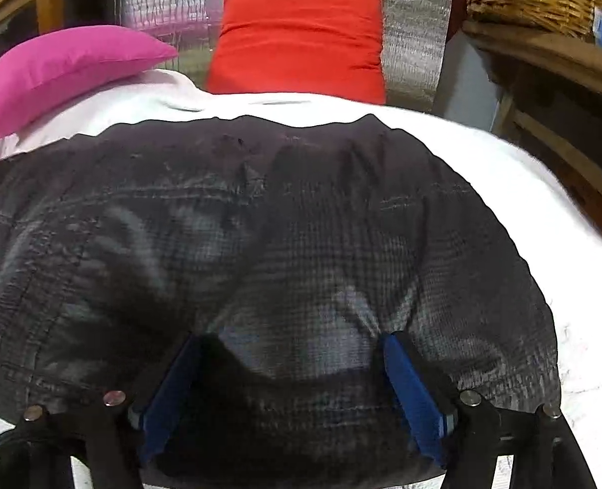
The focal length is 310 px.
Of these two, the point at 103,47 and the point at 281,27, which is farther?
the point at 281,27

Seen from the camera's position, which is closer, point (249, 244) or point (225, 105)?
point (249, 244)

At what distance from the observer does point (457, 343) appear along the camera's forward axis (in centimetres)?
11.2

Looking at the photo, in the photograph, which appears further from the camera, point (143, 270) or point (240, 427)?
point (143, 270)

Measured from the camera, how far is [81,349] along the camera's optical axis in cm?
9.6

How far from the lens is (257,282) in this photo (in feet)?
0.43

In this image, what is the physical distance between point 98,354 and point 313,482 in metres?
0.09

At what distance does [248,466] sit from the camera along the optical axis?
0.264 ft

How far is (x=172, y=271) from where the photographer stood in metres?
0.13

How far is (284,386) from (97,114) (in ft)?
1.66

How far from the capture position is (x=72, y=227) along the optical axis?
0.464ft

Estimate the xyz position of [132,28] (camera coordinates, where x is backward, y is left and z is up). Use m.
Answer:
(-0.638, 0.484, 0.642)

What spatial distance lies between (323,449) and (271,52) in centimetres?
67.0

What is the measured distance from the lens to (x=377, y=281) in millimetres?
131

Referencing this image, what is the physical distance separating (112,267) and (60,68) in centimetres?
42.8

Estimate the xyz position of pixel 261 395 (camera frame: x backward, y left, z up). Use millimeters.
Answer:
(-98, 13, -52)

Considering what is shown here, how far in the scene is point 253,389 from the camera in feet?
0.33

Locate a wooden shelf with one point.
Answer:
(584, 67)
